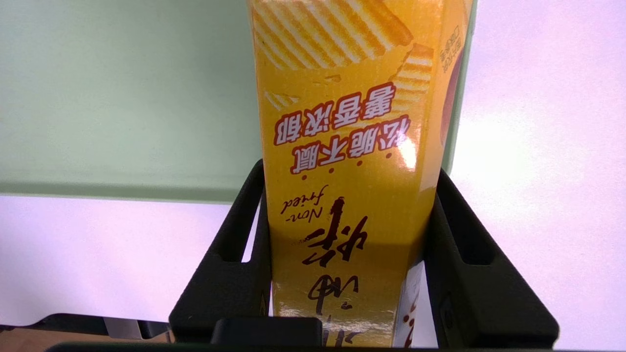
The spot at (15, 106) vs the long yellow carton at (352, 146), which is nearer the lens?
=> The long yellow carton at (352, 146)
Is the spot at (526, 78) or is the spot at (296, 323) the farther one from the camera?
=> The spot at (526, 78)
Where along the depth axis is the spot at (370, 275), counting from the camera? In millimeters, please.
=> Approx. 99 millimeters
Is it the spot at (180, 139) or the spot at (119, 242) that's farther from the camera?
=> The spot at (119, 242)
How far into the scene is the spot at (529, 170), counting from the camera? In millimeters, please.
=> Approx. 213 millimeters
What's the spatial distance between the spot at (119, 242) and the long yellow carton at (352, 146)? In millimeters, please.
=> Approx. 273 millimeters
